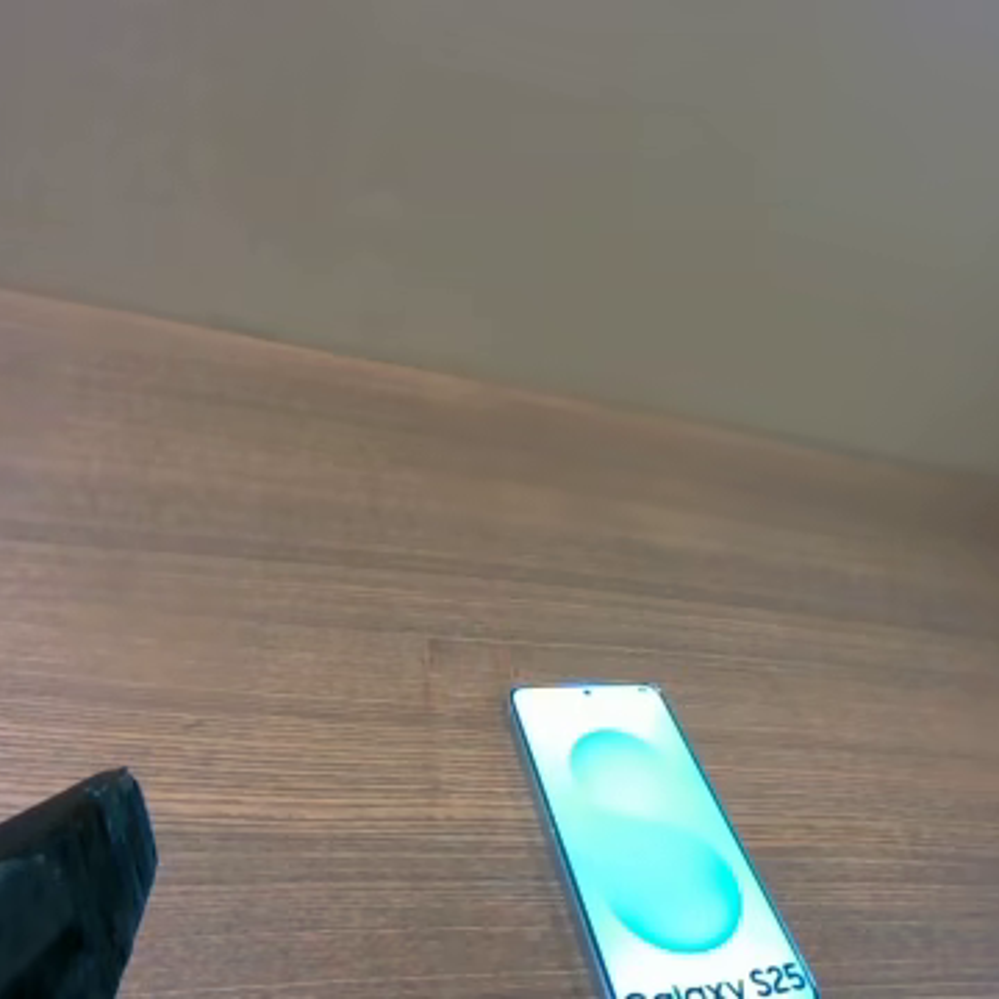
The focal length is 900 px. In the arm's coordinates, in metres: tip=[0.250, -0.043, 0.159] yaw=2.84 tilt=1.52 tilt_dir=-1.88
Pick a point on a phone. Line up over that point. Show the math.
Phone: at (689, 939)
Where the gripper would land: below the image
Offset right in the image ≈ 0.082 m
Offset up in the image ≈ 0.114 m
Image right, in the arm's axes = (cos(yaw), sin(yaw)) = (cos(2.84), sin(2.84)) = (-0.955, 0.297)
Image up, in the arm's axes = (-sin(yaw), cos(yaw)) = (-0.297, -0.955)
Move = offset right × image right + offset up × image up = 0.082 × (-0.955, 0.297) + 0.114 × (-0.297, -0.955) = (-0.112, -0.085) m
Goal = tip + move = (0.250, -0.043) + (-0.112, -0.085) = (0.138, -0.128) m
Distance to move = √((-0.112)² + (-0.085)²) = 0.141 m
Lined up before moving (within 0.02 m)? 0.141 ≥ 0.02, so no
